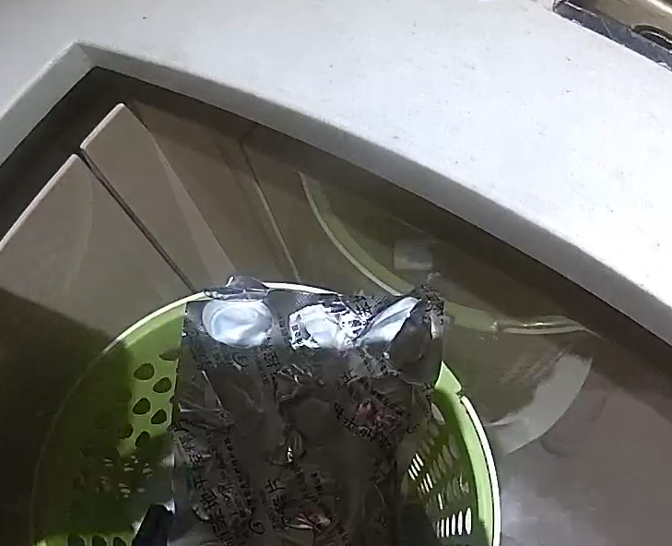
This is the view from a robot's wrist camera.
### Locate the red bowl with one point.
no red bowl visible

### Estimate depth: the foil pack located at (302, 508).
about 4.2 inches

